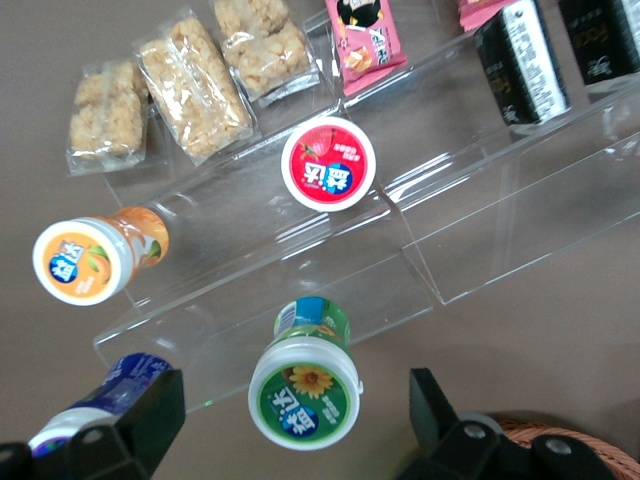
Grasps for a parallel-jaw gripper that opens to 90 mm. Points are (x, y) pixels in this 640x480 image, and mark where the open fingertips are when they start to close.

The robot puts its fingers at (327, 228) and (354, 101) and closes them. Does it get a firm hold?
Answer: Yes

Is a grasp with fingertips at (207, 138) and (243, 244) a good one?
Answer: No

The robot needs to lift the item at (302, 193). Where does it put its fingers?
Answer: [[274, 141], [382, 186]]

